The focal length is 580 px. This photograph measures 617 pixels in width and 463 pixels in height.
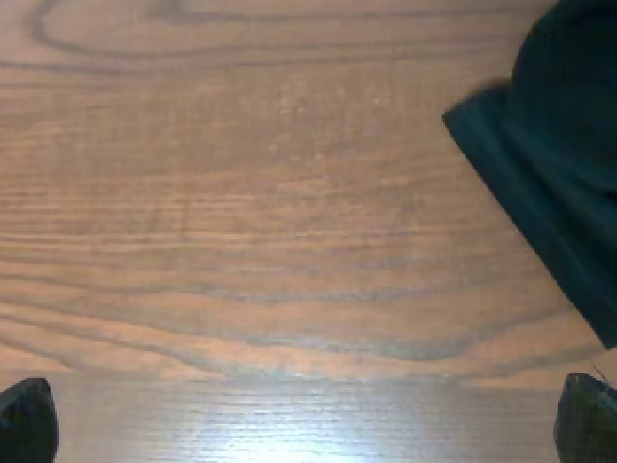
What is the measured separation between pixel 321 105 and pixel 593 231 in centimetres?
17.0

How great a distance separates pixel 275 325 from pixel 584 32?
0.242 metres

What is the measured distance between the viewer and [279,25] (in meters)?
0.369

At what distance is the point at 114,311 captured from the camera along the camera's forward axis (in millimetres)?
376

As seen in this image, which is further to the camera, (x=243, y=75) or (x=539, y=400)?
(x=243, y=75)

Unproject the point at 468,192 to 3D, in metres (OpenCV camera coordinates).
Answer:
(0.092, -0.023, 0.331)

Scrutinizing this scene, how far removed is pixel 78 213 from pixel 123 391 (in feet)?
0.400

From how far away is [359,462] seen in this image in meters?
0.330

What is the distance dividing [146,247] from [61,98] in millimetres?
129

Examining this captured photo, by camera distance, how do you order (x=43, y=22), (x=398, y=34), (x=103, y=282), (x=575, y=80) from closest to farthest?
(x=575, y=80) < (x=398, y=34) < (x=103, y=282) < (x=43, y=22)

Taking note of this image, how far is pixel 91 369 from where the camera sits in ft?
1.231

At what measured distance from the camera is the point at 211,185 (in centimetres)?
36.9

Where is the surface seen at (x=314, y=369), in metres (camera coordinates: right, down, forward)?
(0.004, 0.081, 0.341)

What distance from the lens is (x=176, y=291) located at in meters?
0.367

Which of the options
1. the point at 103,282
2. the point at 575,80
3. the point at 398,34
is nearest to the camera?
the point at 575,80

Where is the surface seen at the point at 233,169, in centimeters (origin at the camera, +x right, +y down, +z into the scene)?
(-4.8, -4.0, 36.7)

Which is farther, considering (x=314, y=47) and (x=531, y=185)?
(x=314, y=47)

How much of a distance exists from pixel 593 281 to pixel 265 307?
7.18 inches

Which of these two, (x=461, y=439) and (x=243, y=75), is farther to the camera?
(x=243, y=75)

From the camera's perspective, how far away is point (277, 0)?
1.219 ft

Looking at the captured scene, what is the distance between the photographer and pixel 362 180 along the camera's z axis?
34.7 cm

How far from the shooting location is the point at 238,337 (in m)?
0.354

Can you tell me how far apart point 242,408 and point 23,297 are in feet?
0.566
